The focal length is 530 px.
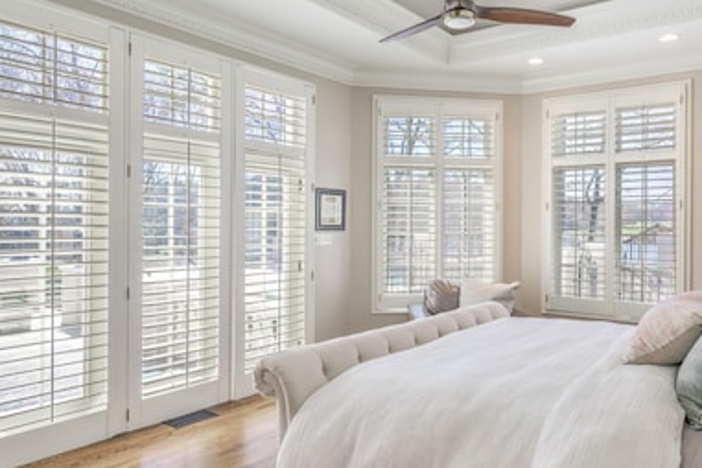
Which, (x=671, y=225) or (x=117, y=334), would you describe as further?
(x=671, y=225)

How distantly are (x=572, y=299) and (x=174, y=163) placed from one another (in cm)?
360

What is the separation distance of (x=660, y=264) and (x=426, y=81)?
269cm

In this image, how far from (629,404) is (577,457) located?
31 centimetres

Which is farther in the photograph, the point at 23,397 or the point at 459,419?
the point at 23,397

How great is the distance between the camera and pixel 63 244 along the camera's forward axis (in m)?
3.19

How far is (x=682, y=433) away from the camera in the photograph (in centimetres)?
143

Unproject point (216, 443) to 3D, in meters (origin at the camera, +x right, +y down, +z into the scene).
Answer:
(-0.80, 1.27, 3.35)

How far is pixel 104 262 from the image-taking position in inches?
132

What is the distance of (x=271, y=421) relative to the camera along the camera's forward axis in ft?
12.2

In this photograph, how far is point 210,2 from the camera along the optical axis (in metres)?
3.65

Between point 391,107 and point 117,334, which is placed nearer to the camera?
point 117,334

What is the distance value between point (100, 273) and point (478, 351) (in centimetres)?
230

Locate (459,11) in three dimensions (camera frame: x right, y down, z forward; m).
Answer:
(0.54, -1.09, 2.55)

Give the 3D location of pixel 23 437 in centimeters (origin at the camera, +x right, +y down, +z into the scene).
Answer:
(-174, 109, 308)

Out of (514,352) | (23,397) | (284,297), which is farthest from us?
(284,297)

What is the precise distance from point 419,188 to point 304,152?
1.18 metres

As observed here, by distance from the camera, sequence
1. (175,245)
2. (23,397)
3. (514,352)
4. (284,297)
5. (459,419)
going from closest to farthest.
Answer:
(459,419), (514,352), (23,397), (175,245), (284,297)

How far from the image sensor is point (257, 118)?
4.23 meters

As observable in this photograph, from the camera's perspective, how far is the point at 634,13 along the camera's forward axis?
3.71 m

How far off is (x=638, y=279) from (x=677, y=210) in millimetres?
668

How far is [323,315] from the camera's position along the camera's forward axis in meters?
4.87

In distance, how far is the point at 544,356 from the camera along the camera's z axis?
7.31 ft
